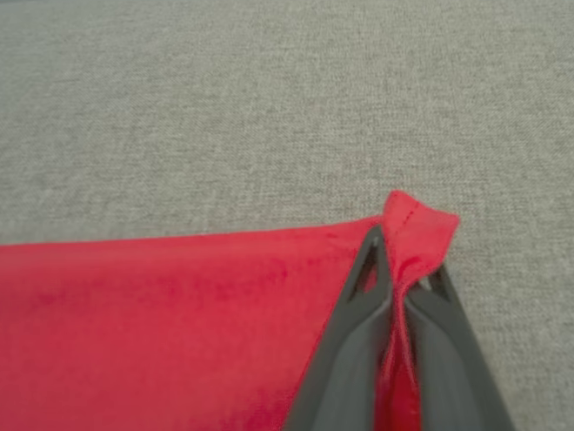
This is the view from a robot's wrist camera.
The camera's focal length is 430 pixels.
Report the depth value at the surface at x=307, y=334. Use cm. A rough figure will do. approx. 11 centimeters
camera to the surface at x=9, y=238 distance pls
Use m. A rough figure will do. approx. 0.15 meters
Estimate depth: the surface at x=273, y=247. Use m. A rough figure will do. approx. 0.12 meters
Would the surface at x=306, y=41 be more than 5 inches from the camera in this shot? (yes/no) yes
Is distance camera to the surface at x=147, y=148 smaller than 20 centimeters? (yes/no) yes
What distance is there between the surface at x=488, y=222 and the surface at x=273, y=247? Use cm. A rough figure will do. approx. 6 centimeters
